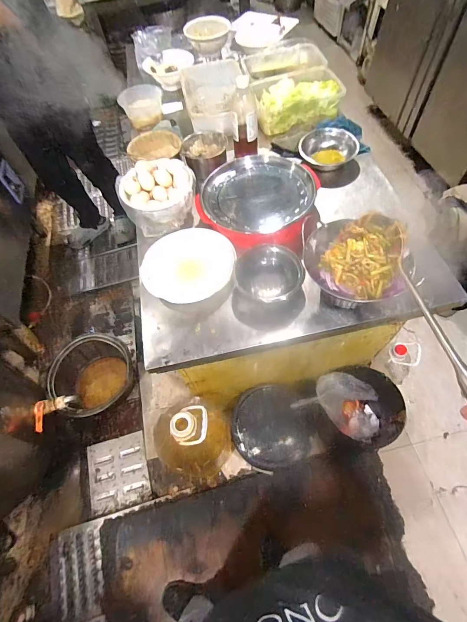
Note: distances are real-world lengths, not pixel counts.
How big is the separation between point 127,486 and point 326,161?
149.0 centimetres

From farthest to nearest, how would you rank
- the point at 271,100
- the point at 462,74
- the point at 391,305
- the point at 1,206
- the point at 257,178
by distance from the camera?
1. the point at 462,74
2. the point at 1,206
3. the point at 271,100
4. the point at 257,178
5. the point at 391,305

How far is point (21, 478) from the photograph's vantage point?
1.332 m

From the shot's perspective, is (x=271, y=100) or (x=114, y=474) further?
(x=114, y=474)

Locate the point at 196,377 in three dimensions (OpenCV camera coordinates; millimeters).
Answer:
(-117, 211, 1035)

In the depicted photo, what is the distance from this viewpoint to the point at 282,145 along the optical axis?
1.144m

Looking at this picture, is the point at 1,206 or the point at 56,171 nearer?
the point at 1,206

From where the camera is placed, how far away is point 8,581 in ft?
4.061

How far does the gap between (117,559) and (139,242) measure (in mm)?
1195

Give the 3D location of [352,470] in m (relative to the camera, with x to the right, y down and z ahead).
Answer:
(0.487, 0.651, 1.326)

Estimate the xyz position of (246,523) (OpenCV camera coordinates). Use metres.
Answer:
(0.053, 0.846, 1.290)

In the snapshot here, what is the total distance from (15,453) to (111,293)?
3.003 feet

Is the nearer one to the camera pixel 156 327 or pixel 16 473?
pixel 156 327

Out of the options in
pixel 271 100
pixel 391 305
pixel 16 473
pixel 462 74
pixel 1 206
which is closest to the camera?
pixel 391 305

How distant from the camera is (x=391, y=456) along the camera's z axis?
1.345 m

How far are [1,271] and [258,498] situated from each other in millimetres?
1405

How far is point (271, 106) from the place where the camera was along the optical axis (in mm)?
1146

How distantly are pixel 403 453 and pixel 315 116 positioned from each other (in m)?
1.358

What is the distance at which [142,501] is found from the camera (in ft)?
4.447

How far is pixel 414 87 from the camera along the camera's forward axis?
2150 mm

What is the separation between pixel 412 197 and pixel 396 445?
5.842ft

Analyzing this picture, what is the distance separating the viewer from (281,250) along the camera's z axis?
83.4 centimetres

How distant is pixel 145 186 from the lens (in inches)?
38.36
